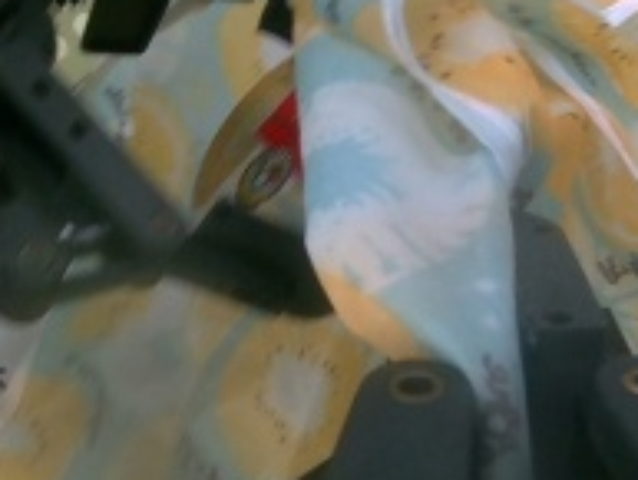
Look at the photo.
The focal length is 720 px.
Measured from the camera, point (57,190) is 0.127 m away.
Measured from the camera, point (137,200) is 0.121 m away.
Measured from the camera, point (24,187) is 0.137 m away.
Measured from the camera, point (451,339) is 0.083 m away.
